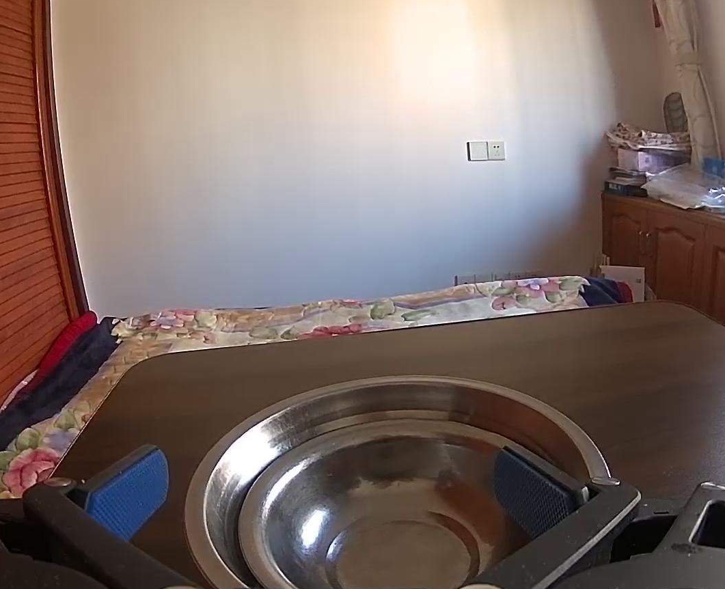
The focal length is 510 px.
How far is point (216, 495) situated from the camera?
19.3 centimetres

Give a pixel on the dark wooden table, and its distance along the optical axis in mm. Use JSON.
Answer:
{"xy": [603, 365], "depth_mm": 419}

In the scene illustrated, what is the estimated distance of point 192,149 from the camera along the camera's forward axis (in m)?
2.001

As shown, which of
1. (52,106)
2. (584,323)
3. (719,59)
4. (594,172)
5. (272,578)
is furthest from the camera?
(594,172)

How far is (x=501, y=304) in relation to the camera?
4.476ft

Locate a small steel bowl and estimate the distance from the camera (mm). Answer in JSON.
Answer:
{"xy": [385, 515], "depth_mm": 223}

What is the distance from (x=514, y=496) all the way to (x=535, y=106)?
2.229 m

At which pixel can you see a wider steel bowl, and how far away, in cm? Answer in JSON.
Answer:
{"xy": [398, 399], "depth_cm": 26.0}

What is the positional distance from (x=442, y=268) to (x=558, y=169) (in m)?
0.700

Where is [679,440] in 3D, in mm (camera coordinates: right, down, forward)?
(223, 96, 296)

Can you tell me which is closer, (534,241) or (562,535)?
(562,535)

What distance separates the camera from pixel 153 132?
1968 millimetres

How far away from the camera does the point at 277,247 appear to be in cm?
213.1

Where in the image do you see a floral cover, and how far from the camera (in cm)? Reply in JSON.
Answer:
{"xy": [330, 313], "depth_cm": 140.4}

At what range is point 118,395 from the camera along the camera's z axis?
440 millimetres

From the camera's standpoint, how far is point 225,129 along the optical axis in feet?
6.541

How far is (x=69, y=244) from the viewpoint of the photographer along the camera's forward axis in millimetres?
1164

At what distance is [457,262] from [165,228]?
1270 mm

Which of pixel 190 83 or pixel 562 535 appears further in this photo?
pixel 190 83

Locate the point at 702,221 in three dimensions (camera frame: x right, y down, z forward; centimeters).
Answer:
(116.6, -27.4, 145.9)

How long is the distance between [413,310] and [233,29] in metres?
1.426
